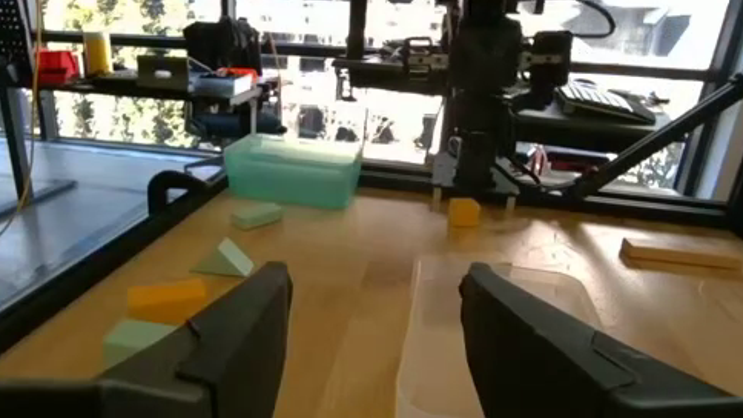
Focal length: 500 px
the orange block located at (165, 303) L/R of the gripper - Left.
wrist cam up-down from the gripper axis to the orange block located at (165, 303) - Down by 16.5 cm.
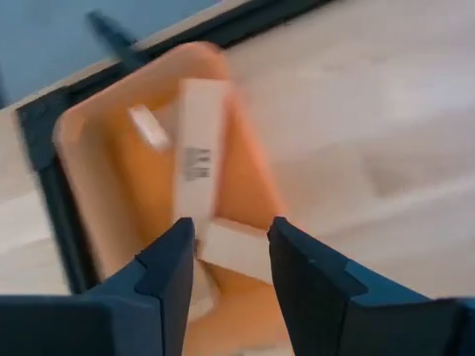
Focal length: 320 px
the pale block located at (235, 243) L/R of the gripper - Right.
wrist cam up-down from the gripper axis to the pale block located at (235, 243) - Down by 5.6 cm.
